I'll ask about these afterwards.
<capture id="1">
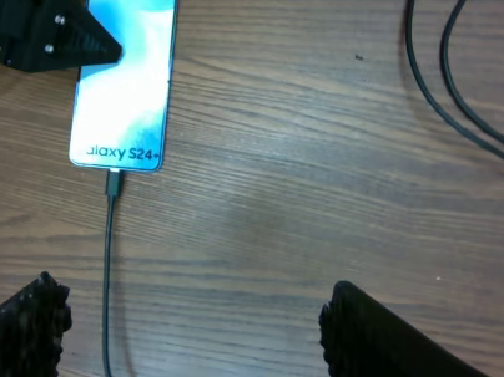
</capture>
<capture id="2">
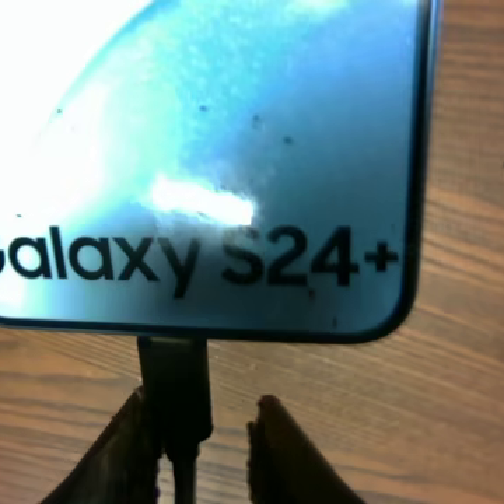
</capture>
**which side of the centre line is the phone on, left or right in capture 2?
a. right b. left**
b

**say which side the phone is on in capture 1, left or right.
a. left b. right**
a

